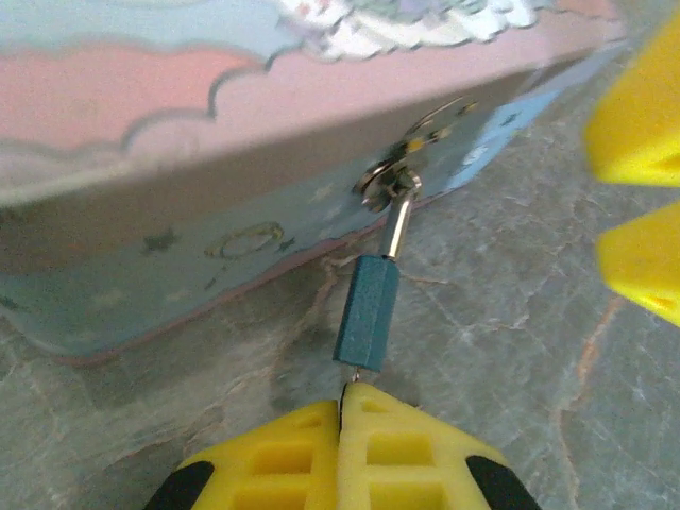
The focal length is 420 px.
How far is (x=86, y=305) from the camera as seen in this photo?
0.07 metres

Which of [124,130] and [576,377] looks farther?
[576,377]

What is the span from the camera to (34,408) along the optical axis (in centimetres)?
9.3

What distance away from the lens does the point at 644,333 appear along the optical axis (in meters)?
0.18

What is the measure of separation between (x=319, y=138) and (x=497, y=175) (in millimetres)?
148

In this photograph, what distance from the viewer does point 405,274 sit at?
0.15 m

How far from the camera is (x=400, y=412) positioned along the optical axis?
80mm

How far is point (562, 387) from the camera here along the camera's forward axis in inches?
5.86

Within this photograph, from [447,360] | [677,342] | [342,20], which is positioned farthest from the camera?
[677,342]

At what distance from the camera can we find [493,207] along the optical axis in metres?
0.18

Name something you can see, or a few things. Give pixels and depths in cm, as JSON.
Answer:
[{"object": "padlock", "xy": [366, 310], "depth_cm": 9.2}]

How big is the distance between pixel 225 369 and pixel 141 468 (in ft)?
0.10

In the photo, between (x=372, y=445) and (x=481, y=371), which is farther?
(x=481, y=371)

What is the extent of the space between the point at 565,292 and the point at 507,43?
0.12 metres

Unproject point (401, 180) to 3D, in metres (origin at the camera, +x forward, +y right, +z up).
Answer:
(0.099, 0.016, 0.018)

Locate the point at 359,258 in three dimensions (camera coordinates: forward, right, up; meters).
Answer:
(0.098, 0.006, -0.001)

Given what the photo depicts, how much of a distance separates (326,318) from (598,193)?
171 mm

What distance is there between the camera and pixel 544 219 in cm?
18.8
